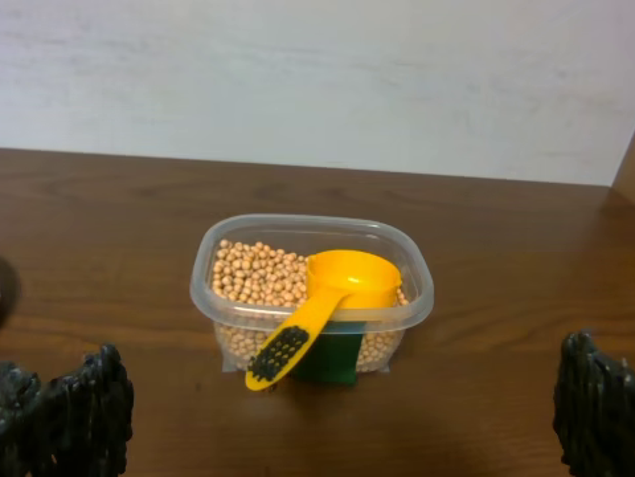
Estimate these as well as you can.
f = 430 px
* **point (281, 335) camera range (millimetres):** 225
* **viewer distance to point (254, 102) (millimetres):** 565
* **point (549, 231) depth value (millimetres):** 519
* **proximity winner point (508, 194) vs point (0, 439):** point (0, 439)
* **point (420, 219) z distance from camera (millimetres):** 513
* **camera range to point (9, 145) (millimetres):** 577
